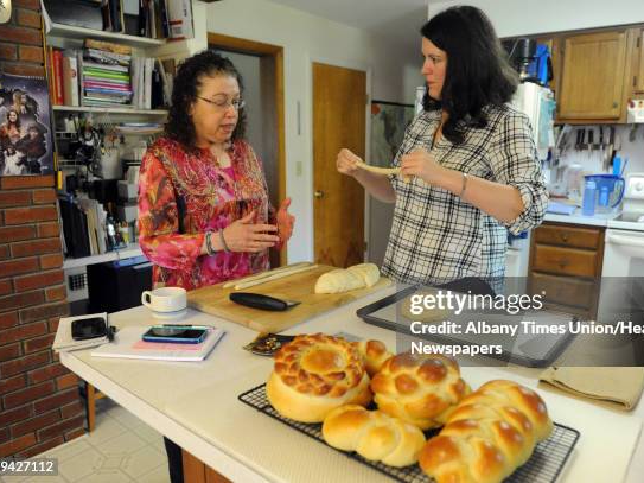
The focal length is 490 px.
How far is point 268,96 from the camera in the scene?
384 cm

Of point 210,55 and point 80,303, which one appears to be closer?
point 210,55

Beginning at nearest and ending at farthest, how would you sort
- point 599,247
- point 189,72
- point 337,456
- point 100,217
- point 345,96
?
point 337,456
point 189,72
point 100,217
point 599,247
point 345,96

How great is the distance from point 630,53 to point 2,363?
376 cm

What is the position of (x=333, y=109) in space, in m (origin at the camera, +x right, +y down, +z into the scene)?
(0.10, -1.13, 4.23)

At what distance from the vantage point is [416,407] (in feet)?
2.08

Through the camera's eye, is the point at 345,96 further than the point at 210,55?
Yes

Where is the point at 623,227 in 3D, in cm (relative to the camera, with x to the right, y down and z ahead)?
(178, -8, 288)

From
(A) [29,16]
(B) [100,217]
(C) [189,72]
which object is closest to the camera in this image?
(C) [189,72]

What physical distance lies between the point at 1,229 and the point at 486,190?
1738mm

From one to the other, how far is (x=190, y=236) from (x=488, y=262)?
0.83 metres

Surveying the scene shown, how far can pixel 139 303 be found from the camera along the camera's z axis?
2352 mm

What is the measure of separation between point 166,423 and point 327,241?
367 cm

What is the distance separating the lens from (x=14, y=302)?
193 centimetres

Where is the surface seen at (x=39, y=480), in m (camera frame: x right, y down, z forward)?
(-1.10, 0.93, 1.94)

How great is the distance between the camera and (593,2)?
124 inches

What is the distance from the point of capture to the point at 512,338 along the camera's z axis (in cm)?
97

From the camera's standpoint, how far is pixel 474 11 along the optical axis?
52.4 inches

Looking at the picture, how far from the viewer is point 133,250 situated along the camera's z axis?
2.43 m

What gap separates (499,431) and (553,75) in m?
3.37

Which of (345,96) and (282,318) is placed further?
(345,96)

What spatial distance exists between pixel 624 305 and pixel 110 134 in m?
2.38

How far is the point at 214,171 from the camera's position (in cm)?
149
